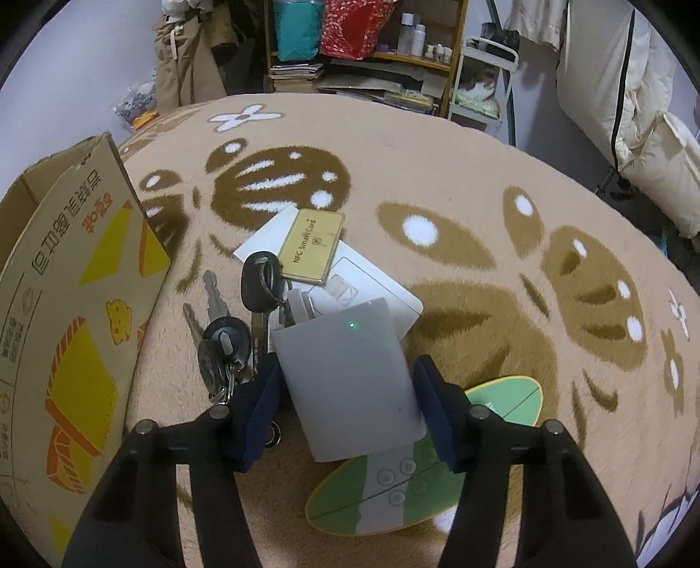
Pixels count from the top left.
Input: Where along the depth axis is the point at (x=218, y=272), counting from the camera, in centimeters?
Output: Close to 15.9 centimeters.
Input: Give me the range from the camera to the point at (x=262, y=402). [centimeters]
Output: Close to 8.5 centimeters.
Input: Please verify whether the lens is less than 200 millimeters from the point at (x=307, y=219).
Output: Yep
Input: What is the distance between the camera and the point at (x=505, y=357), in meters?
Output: About 0.139 meters.
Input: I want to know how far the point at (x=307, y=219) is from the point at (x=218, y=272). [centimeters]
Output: I get 6.7 centimeters.
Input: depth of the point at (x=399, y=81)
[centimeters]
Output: About 76.7 centimeters from the camera.
